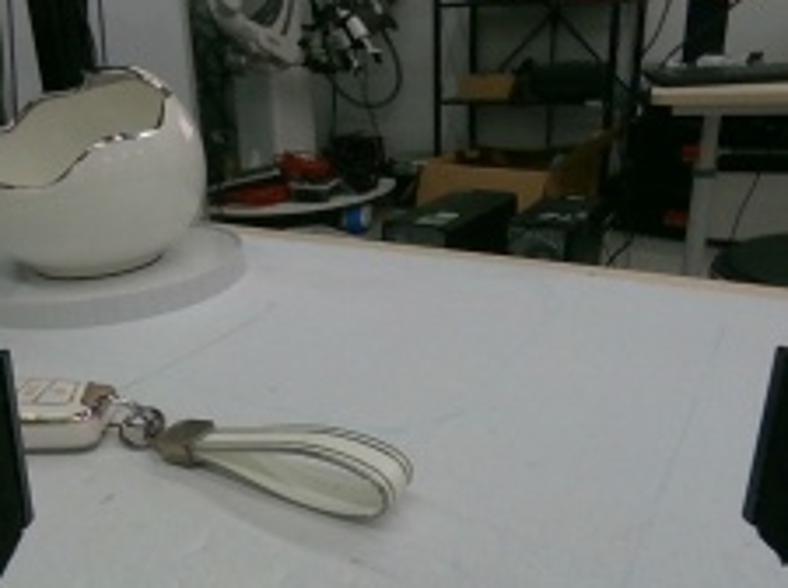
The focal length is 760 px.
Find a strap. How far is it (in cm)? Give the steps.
Position in the image: (257, 456)
Edge pixels: (272, 492), (292, 425)
Span in the image = √((292 - 272)² + (492 - 425)²) = 70 px
Actual span ≈ 2.2 cm
Depth = focal length × actual span / span in the image = 760 × 2.2 / 70 = 23.9 cm
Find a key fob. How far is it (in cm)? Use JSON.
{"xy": [61, 404], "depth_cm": 27.3}
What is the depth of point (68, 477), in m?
0.25
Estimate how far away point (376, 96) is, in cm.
349.4
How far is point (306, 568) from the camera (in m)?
0.20
